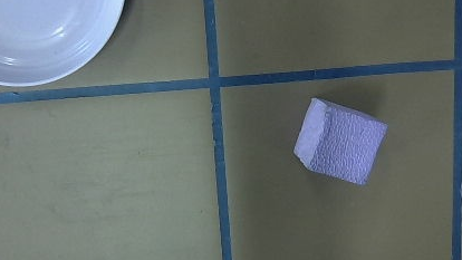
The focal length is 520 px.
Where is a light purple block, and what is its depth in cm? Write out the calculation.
Position in the image: (340, 138)
Edge pixels: (302, 129), (375, 155)
Apparent size = √((375 - 302)² + (155 - 129)²) = 77 px
True size ≈ 7.3 cm
Depth = focal length · true size / apparent size = 520 · 7.3 / 77 = 49.3 cm
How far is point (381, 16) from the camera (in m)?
0.494
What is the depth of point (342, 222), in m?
0.529
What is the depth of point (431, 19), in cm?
49.7
